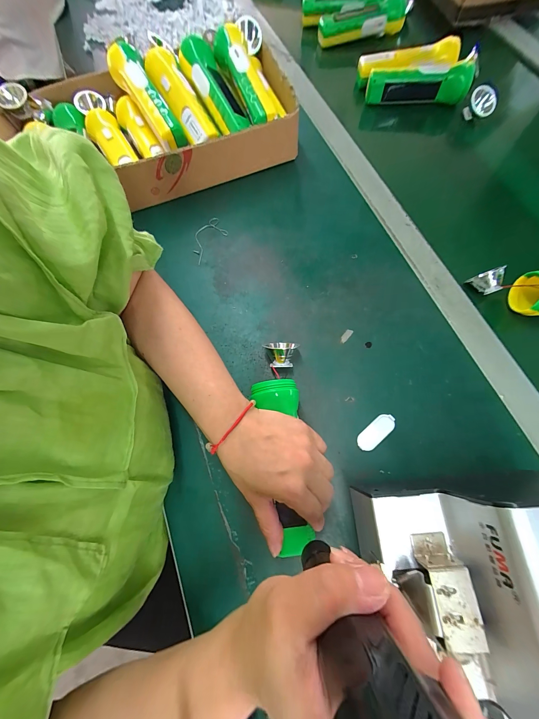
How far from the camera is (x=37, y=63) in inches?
29.16

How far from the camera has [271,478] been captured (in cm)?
22.2

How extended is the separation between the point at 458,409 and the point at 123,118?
675 mm

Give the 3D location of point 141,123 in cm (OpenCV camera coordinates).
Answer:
(-20.8, -38.3, 44.2)

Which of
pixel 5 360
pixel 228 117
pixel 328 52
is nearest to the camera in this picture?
pixel 5 360

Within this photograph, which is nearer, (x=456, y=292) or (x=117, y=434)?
(x=117, y=434)

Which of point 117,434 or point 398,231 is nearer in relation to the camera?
point 117,434

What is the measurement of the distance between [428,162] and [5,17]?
111.1cm

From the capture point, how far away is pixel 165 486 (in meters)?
0.267

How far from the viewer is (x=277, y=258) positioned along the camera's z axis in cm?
39.8

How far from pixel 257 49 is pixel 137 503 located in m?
0.725

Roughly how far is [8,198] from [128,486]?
0.209 metres

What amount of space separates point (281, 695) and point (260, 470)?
120 mm

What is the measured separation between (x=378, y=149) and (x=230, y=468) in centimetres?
74.2

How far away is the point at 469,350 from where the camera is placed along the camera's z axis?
0.346 meters

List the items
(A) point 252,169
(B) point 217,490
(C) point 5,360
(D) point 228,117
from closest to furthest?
(C) point 5,360 → (B) point 217,490 → (D) point 228,117 → (A) point 252,169

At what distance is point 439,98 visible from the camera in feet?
1.671

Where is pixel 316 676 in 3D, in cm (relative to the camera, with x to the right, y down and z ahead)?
(2.0, 13.7, 11.8)

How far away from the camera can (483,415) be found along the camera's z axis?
1.027ft

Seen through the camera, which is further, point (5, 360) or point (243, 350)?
point (243, 350)

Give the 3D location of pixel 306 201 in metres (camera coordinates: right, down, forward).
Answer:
(0.058, -0.249, 0.428)

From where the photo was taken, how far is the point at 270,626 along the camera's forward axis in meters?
0.131

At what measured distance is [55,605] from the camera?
0.162m
